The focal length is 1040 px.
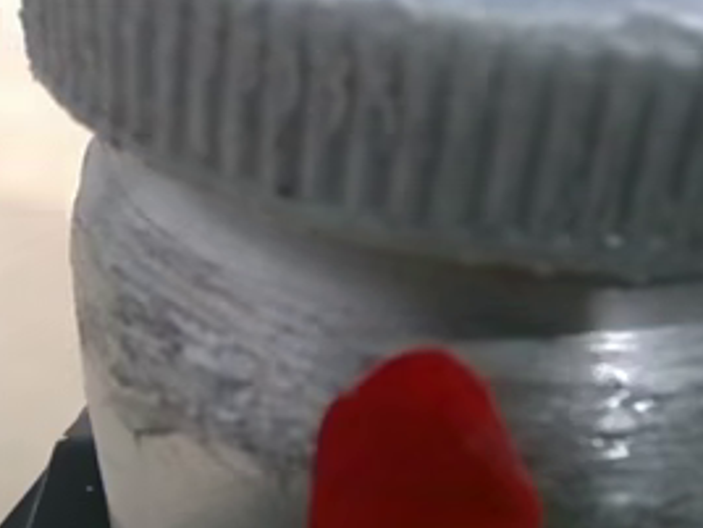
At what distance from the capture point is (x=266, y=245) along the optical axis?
5.4cm

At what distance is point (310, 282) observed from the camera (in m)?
0.054

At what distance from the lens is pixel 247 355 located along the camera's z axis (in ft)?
0.178

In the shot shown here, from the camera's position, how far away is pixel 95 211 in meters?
0.059

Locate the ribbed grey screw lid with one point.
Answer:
[528, 1]

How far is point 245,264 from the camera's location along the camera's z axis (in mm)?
54

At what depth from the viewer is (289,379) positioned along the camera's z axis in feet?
0.177
